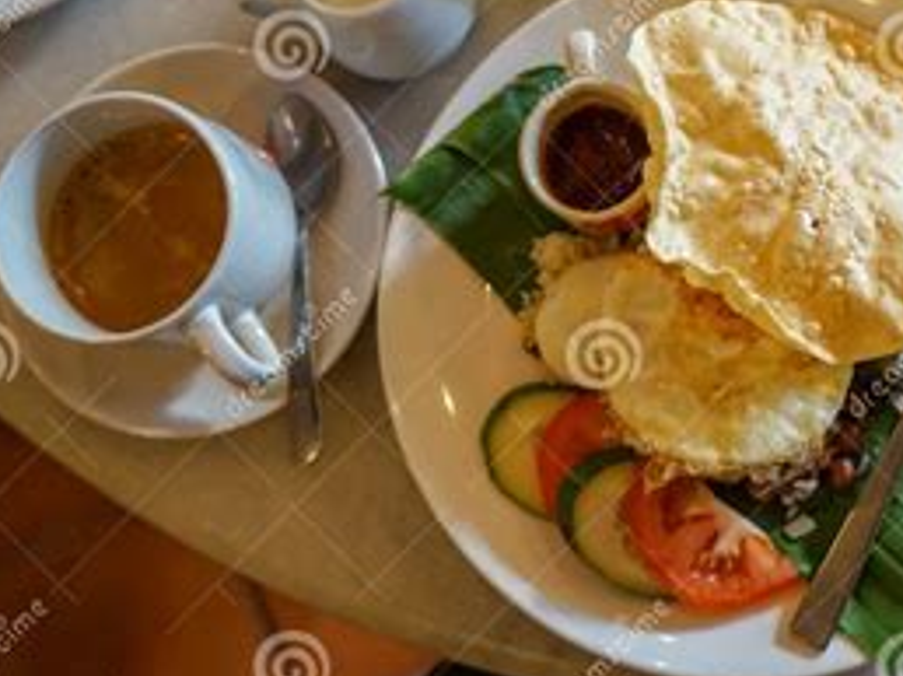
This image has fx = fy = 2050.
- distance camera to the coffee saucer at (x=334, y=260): 769 millimeters
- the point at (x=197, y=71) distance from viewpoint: 781 millimeters
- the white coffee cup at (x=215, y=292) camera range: 716 millimeters
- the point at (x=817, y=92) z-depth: 753 millimeters
